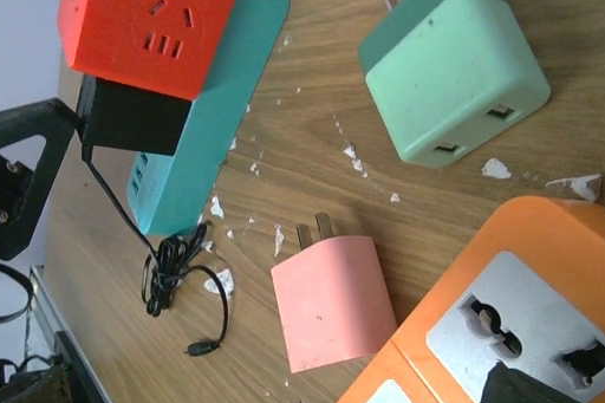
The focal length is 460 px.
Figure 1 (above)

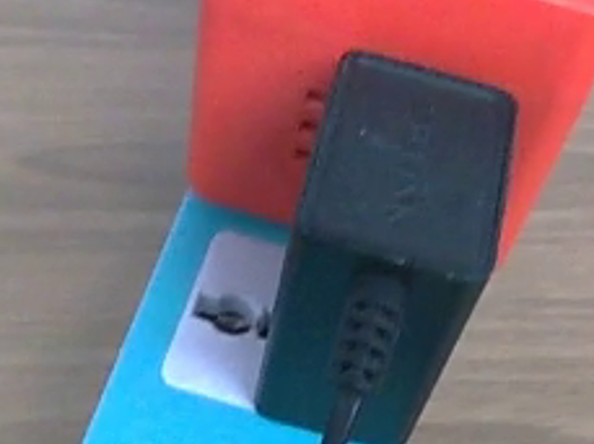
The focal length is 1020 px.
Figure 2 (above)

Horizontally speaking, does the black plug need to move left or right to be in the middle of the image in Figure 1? right
